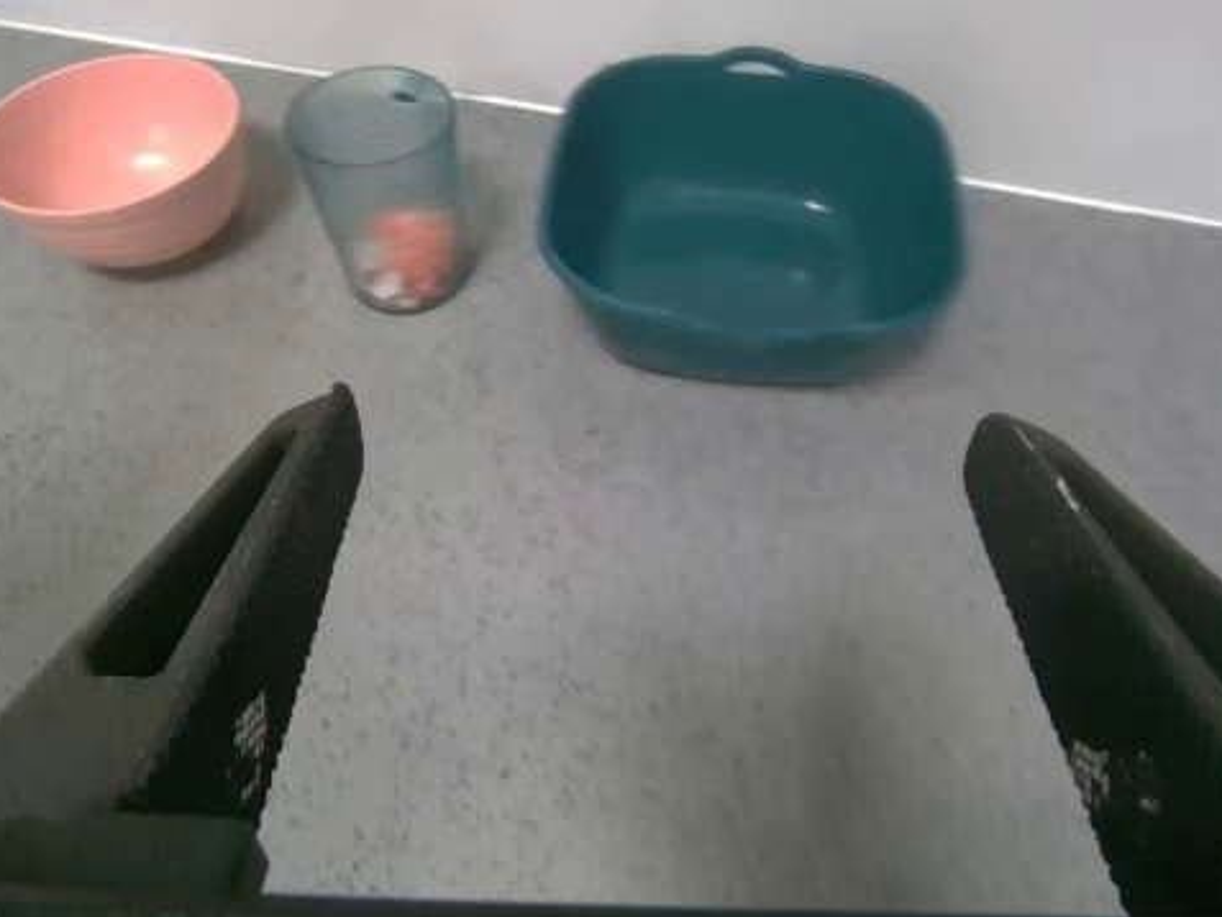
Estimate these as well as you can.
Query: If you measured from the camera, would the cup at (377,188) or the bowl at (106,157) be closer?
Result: The cup.
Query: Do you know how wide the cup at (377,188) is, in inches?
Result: 2.9 in.
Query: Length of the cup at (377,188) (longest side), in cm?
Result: 12.9 cm.
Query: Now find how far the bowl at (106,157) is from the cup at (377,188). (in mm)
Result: 231 mm.
